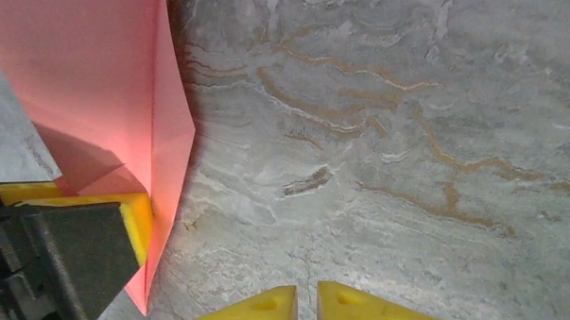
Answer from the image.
<question>To reach the plane at (95, 58), how far do I go left or right, up or down, forward or back in cm?</question>
<answer>10.1 cm left, 4.2 cm up and 11.2 cm forward</answer>
